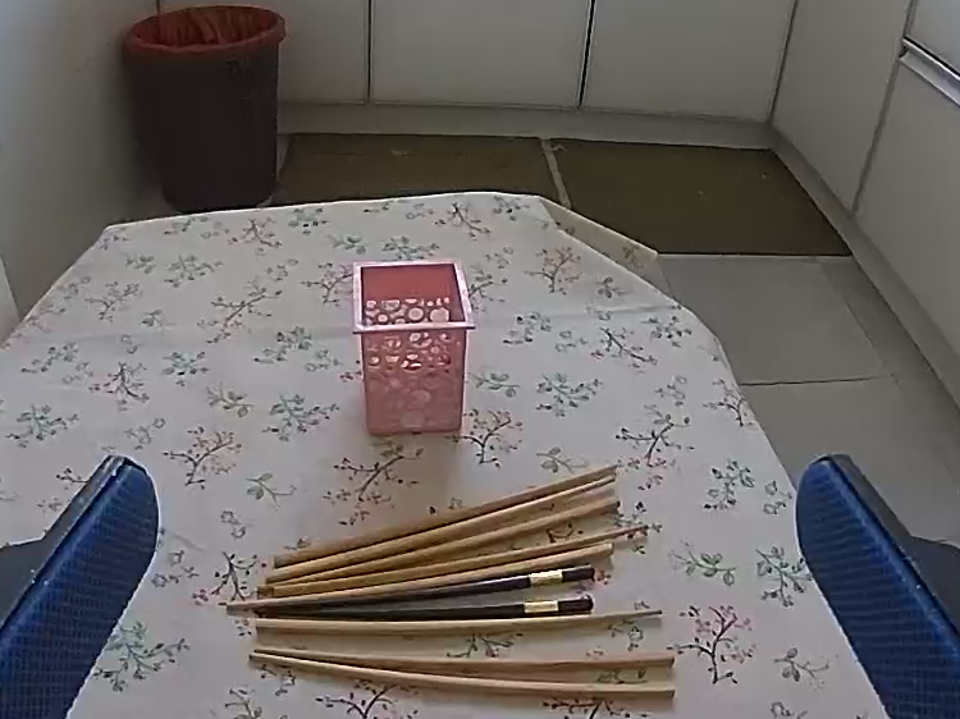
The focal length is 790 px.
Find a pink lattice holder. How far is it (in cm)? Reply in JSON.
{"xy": [406, 337], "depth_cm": 50.3}
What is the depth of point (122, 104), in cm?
119.3
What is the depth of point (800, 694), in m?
0.381
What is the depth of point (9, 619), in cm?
7.2
